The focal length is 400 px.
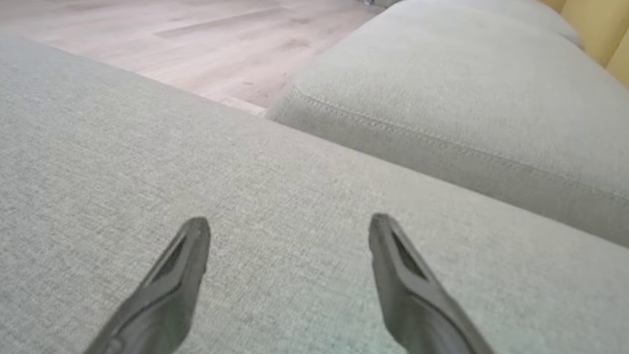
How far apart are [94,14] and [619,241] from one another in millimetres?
1996

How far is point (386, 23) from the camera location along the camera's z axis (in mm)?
799

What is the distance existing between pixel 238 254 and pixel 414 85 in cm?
39.0

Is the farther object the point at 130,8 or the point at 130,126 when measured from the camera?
the point at 130,8

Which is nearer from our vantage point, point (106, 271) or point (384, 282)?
point (384, 282)

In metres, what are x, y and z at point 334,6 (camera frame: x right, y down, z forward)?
(0.141, -1.272, 3.025)

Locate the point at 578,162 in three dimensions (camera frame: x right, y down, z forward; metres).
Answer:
(0.269, -0.015, 0.422)

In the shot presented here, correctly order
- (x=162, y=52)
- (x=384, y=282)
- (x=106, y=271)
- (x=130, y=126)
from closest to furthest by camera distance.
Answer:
1. (x=384, y=282)
2. (x=106, y=271)
3. (x=130, y=126)
4. (x=162, y=52)

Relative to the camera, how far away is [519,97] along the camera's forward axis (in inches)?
19.66

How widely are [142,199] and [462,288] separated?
0.471 feet

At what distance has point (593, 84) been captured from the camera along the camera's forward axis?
0.664 meters

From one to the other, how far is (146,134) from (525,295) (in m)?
0.209

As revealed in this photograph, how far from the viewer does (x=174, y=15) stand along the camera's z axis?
1.945m

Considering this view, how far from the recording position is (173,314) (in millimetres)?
78

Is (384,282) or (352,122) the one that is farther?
(352,122)

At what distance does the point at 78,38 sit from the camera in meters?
1.431

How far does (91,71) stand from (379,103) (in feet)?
0.960

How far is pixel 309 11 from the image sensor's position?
2.633m

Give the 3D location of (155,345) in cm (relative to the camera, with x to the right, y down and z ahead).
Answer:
(-2.9, 3.1, 7.0)

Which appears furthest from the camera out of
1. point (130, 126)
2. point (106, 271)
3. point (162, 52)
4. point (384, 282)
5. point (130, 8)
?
point (130, 8)

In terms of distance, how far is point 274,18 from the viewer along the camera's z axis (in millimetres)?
2280

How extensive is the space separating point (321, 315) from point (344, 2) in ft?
11.246

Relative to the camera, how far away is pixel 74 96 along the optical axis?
25.2cm
